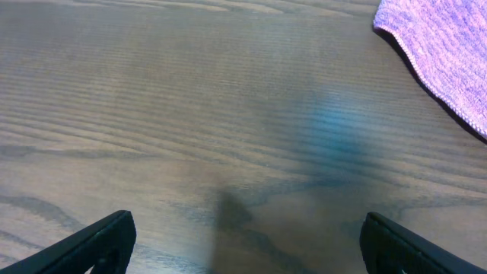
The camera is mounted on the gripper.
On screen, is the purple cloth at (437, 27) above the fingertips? yes
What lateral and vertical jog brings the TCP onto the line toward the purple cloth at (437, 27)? right by 18.8 cm, up by 6.3 cm
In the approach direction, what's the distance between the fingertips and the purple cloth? 19.2 cm
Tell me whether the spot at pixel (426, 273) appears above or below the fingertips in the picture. below
